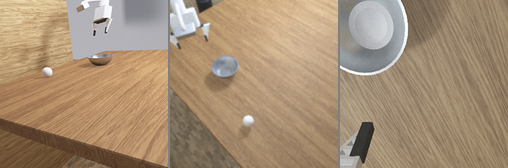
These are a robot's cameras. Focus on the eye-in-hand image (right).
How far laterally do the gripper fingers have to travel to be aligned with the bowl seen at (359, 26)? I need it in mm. Approximately 104 mm to the left.
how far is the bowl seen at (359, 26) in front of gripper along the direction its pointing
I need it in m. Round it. I'd say 0.15 m.
